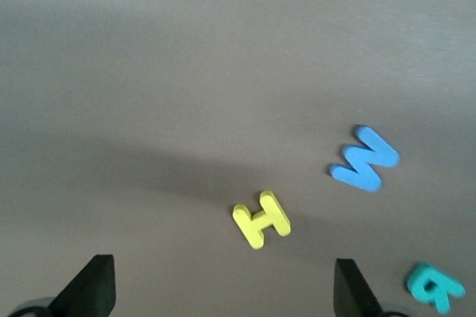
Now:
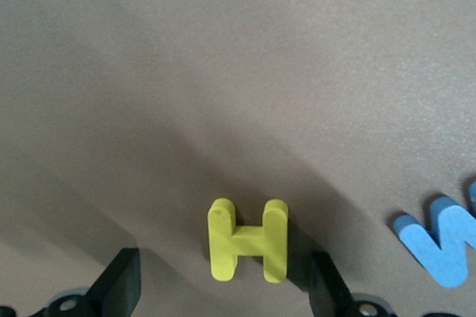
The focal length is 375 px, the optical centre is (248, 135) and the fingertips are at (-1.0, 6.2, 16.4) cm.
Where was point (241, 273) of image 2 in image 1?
[268, 240]
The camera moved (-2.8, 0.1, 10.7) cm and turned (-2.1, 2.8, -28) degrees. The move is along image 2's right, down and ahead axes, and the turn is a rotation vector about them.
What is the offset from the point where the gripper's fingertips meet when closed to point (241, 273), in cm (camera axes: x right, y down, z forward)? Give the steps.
Match in image 1: (268, 240)
Lens distortion: small
With the camera's turn undone = (268, 240) rotated by (2.1, -2.8, 28) degrees = (202, 219)
Disparity in y = 219 - 273 = -54 px
Pixels from centre = 219 - 135 = 84 px
Depth = (focal length * move down - pixels from centre * move ahead) / disparity = (375 * 0.1 - 84 * 10.7) / (-54) = (37.5 - 898.8) / (-54) = -861.3 / (-54) = 15.9 cm
Right of the camera = (x - centre x) * depth / focal length = (241 - 248) * 15.9 / 375 = -0.3 cm
Down from the camera = (y - centre y) * depth / focal length = (273 - 135) * 15.9 / 375 = 5.9 cm
Offset = (right, down, depth) - fingertips = (-0.3, 5.9, 15.9) - (-1.0, 6.2, 16.4) = (0.7, -0.3, -0.5) cm
Between the fingers? yes
